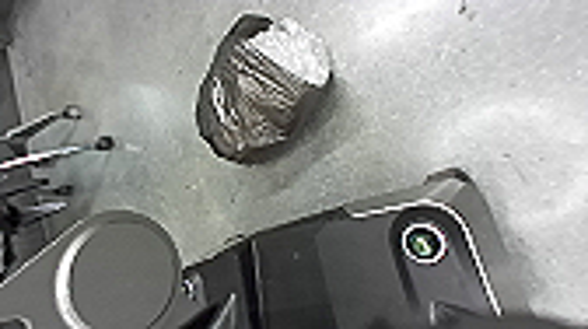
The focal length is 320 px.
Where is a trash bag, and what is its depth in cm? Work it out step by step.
Pixel: (260, 92)
Endpoints: (212, 68), (314, 115)
Size in pixels = sqrt((314 - 212)^2 + (115 - 68)^2) = 112 px
Physical size: about 24.7 cm
Distance from the camera = focal length * physical size / size in pixels = 320 * 24.7 / 112 = 70.6 cm
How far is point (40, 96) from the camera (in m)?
1.91
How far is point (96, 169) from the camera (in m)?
1.53
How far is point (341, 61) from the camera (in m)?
0.77
